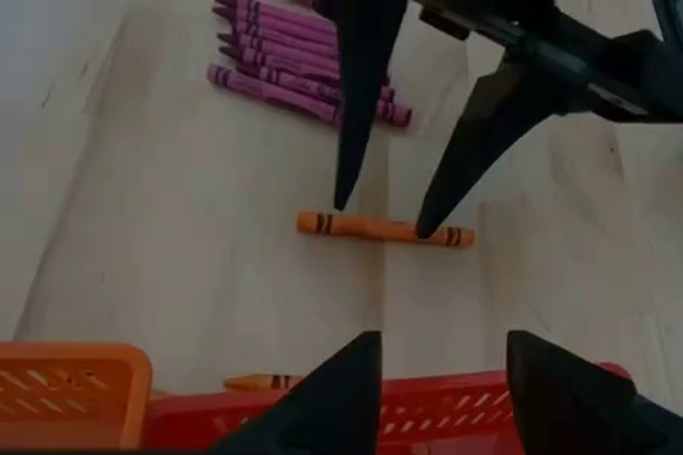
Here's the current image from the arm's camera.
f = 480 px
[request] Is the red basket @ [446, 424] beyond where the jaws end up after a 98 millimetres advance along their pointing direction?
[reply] No
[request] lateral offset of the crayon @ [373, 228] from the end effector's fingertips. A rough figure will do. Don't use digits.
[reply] Twenty-seven millimetres left
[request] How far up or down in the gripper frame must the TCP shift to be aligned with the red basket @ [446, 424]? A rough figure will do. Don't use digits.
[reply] Sixty-one millimetres down
